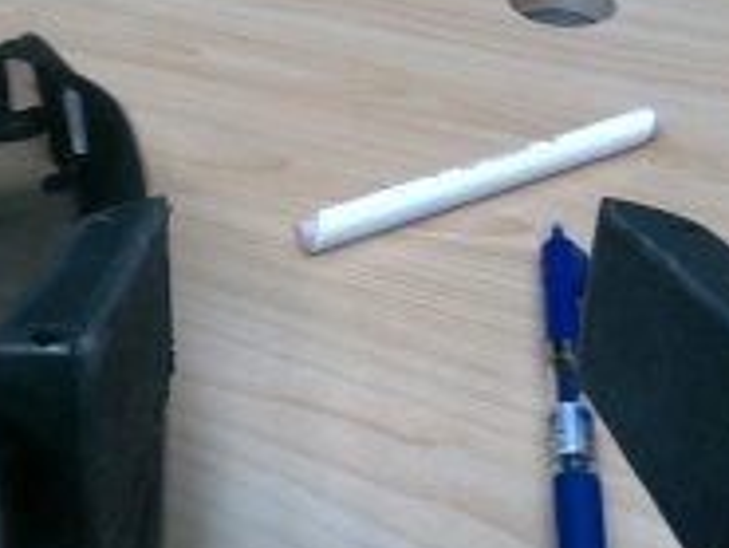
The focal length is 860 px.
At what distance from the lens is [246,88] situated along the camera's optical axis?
35.9 cm

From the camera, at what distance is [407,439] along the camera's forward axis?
236mm

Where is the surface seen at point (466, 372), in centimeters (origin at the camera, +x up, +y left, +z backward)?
(-2.8, -2.9, -25.2)

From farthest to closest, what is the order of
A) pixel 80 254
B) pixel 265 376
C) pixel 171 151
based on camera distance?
pixel 171 151 → pixel 265 376 → pixel 80 254

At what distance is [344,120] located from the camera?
0.342 meters

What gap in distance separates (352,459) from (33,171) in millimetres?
159

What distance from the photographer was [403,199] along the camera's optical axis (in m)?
0.291

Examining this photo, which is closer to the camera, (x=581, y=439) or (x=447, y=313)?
(x=581, y=439)

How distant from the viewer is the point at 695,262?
8.7cm

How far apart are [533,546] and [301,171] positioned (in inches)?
6.29

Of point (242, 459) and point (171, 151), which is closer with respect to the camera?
point (242, 459)

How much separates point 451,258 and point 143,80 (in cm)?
16.6

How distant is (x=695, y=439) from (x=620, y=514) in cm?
15.0

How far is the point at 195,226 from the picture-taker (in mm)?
296

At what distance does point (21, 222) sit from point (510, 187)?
173 millimetres

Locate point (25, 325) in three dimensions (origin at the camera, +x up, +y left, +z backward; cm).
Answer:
(-0.4, 2.9, -7.1)

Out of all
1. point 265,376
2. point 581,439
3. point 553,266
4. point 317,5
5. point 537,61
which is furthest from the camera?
point 317,5

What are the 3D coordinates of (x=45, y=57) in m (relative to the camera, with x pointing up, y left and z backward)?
(0.073, 0.108, -0.277)

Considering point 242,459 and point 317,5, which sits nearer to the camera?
point 242,459

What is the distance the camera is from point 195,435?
23.5 centimetres

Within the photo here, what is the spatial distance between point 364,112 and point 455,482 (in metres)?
0.170

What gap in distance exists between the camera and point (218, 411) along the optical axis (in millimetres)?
241

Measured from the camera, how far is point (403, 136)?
13.16 inches
